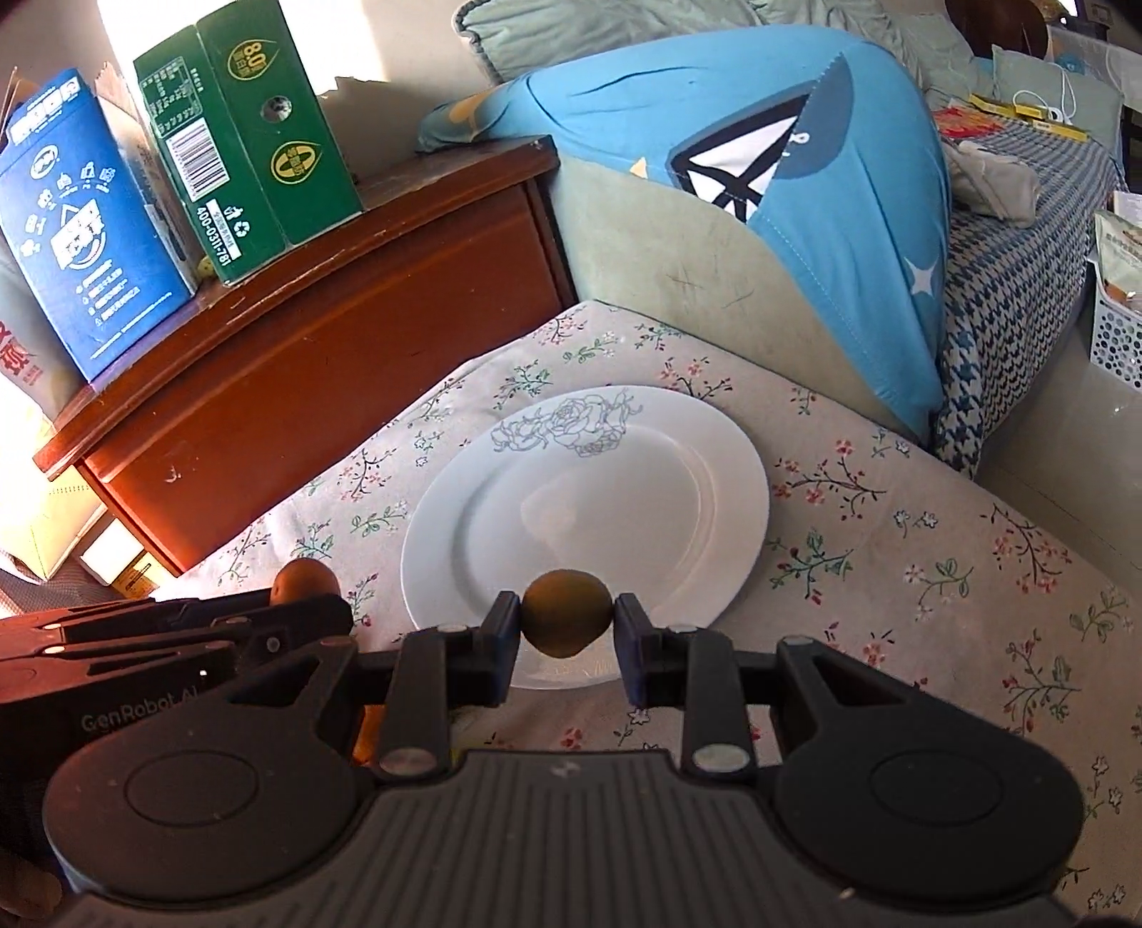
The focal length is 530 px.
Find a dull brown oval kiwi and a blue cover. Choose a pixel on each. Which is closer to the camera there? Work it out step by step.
Dull brown oval kiwi: pixel (569, 607), depth ≈ 13.3 cm
Blue cover: pixel (803, 130), depth ≈ 19.3 cm
Depths: 13.3 < 19.3
Closer: dull brown oval kiwi
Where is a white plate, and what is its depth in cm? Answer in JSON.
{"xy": [636, 487], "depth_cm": 29.3}
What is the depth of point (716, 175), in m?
0.256
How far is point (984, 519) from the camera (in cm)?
20.2
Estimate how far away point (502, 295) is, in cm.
43.7
